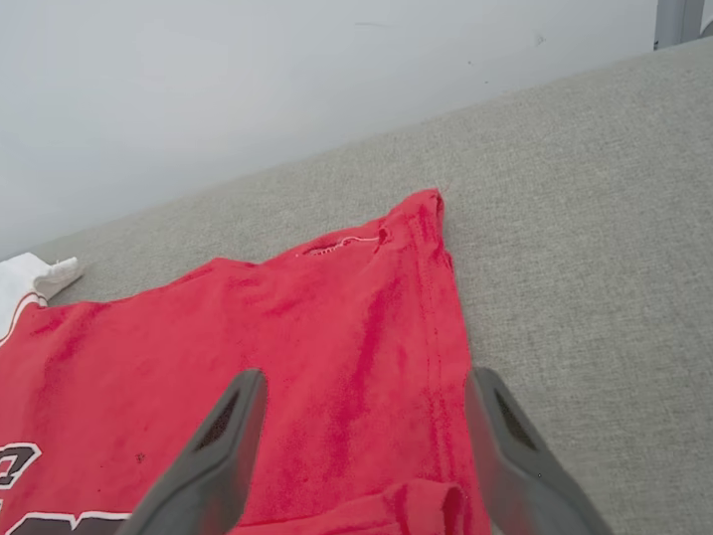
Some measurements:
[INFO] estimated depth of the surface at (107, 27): 469 millimetres
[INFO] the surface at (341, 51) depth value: 489 millimetres
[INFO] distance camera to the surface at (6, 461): 252 millimetres
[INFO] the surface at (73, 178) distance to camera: 591 millimetres
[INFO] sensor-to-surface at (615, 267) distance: 219 millimetres
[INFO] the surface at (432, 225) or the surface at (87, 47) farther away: the surface at (87, 47)
